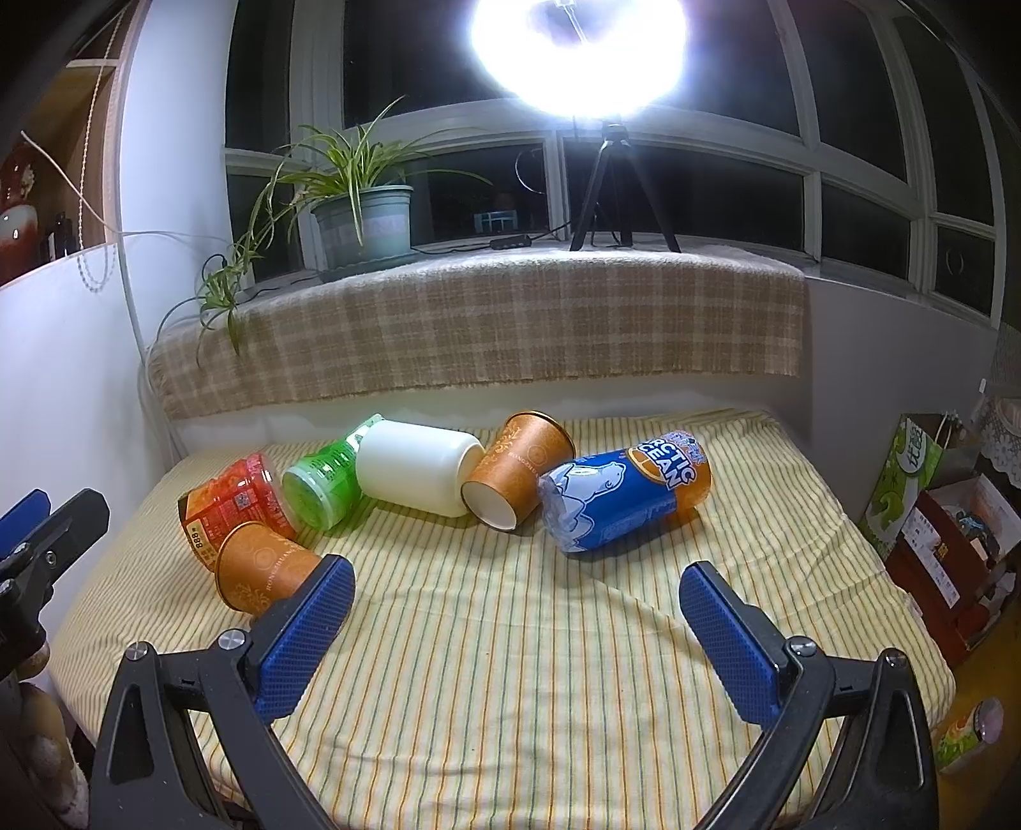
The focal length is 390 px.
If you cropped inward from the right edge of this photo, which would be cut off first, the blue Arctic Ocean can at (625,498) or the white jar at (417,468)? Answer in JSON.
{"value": "the blue Arctic Ocean can"}
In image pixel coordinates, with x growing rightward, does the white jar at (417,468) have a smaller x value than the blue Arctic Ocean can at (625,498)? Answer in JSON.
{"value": "yes"}
